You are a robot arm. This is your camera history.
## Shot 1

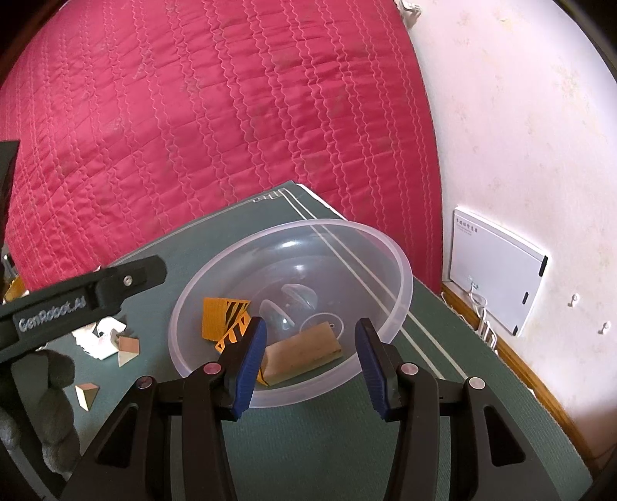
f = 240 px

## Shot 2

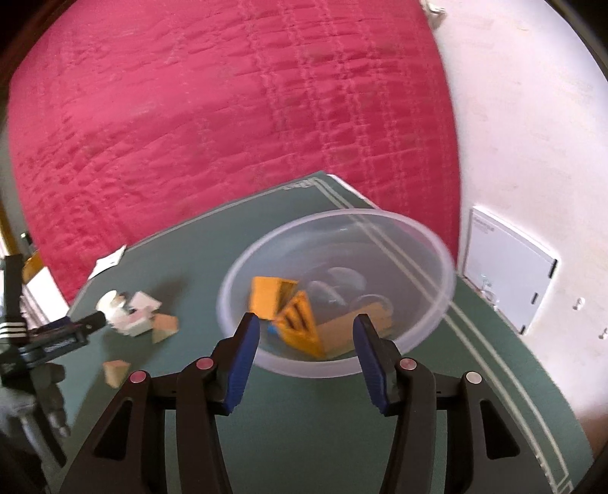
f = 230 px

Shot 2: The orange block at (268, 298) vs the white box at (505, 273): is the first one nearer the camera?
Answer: yes
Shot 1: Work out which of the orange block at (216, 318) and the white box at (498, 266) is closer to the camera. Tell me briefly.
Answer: The orange block is the nearer one.
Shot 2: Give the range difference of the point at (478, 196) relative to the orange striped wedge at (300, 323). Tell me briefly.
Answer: The point at (478, 196) is 468 mm farther back.
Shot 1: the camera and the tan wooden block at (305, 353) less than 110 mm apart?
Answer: no
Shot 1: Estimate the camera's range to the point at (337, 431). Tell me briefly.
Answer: 121 mm, roughly.
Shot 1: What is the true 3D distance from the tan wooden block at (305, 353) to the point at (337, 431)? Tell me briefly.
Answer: The distance is about 62 mm.
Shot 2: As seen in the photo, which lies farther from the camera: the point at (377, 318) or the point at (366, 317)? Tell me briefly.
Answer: The point at (377, 318) is deeper.
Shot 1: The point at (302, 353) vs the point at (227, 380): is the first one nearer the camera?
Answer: no
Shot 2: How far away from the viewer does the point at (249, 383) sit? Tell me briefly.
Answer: That's 173 mm.
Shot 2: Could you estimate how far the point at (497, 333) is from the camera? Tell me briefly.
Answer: It's about 139 mm away.
